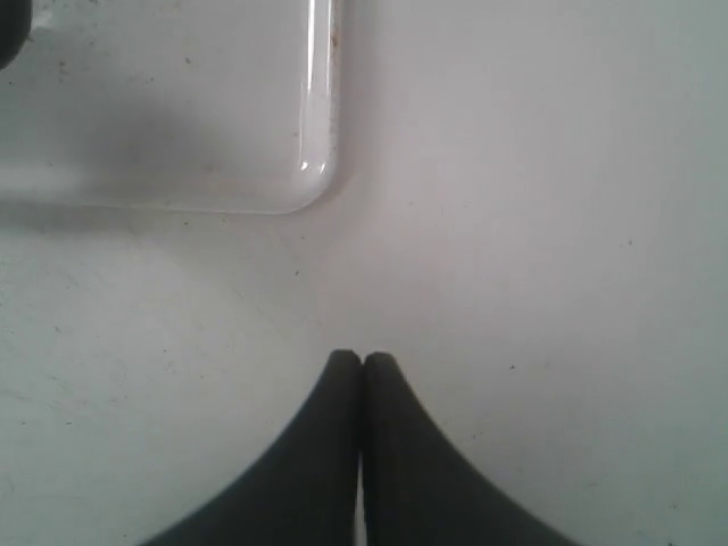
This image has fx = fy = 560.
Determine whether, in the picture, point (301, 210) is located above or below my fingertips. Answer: Point (301, 210) appears above the fingertips in the picture.
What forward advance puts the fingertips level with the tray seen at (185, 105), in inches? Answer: Close to 7.2 in.
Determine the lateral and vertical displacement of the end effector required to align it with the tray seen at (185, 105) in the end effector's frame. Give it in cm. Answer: Move the gripper 8.3 cm to the left and 4.2 cm up.
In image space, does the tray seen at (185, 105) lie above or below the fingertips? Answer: The tray seen at (185, 105) appears above the fingertips in the picture.
